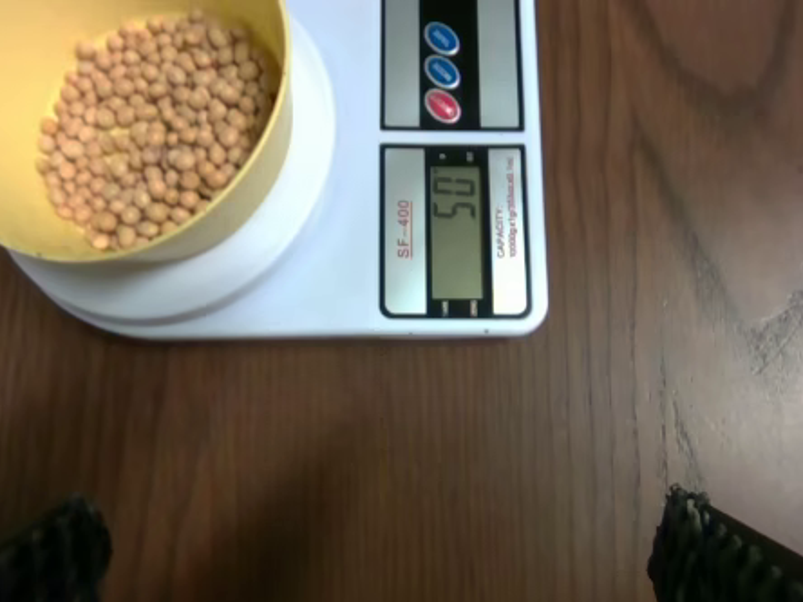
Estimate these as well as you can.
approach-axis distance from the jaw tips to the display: 148 millimeters
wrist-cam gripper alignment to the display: 27 millimeters to the right / 19 millimeters up
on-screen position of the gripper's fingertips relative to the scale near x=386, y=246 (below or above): below
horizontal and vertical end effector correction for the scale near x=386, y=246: 1 millimeter to the right / 3 millimeters up
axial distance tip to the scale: 137 millimeters
